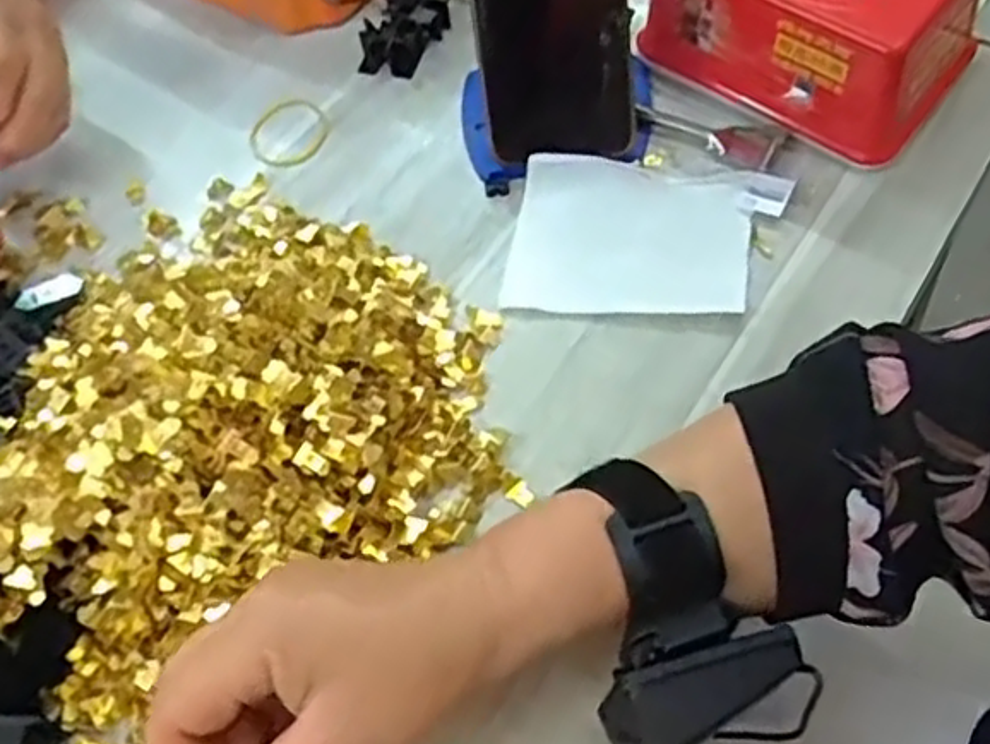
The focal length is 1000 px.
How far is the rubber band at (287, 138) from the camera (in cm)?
56.2
